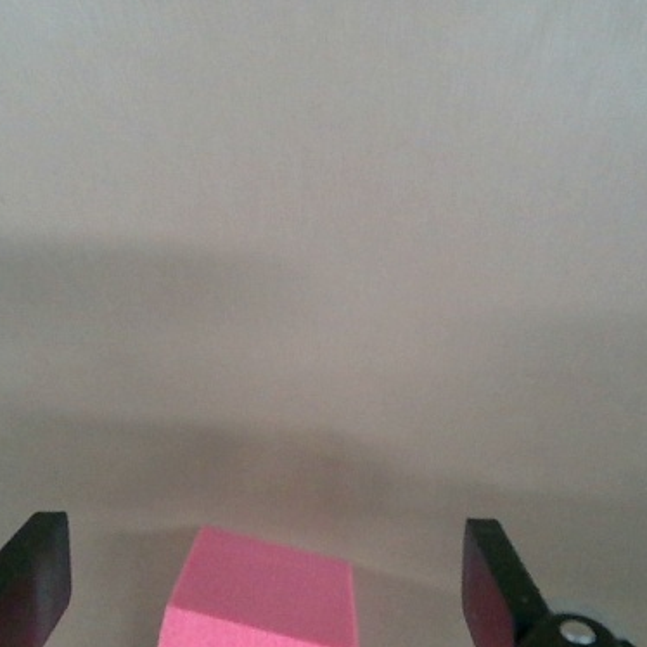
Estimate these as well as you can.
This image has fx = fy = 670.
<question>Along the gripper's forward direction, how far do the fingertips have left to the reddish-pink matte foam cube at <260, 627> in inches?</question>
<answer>1.2 in or so.</answer>
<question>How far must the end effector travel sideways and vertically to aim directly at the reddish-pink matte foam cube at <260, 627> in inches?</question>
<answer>Just 0.2 in to the left and 1.5 in down.</answer>
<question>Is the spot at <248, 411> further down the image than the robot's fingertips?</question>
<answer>No.</answer>
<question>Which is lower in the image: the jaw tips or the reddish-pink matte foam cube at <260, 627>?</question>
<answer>The reddish-pink matte foam cube at <260, 627> is lower in the image.</answer>
